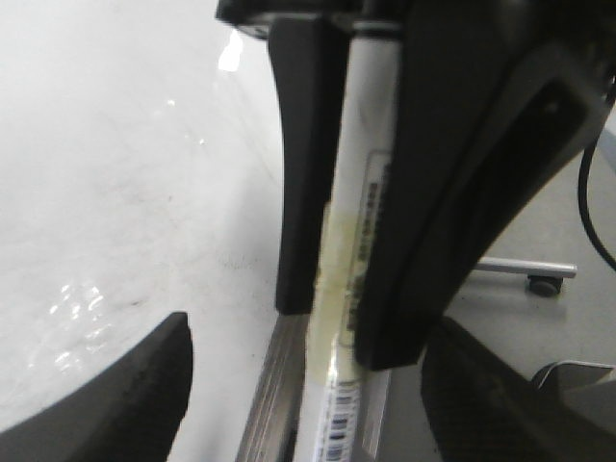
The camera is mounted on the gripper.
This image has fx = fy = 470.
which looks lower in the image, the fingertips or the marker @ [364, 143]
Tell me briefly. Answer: The fingertips are lower in the image.
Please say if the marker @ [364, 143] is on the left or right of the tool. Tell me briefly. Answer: The side of the gripper that the marker @ [364, 143] is on is the right.
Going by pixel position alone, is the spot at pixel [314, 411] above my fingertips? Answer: No.
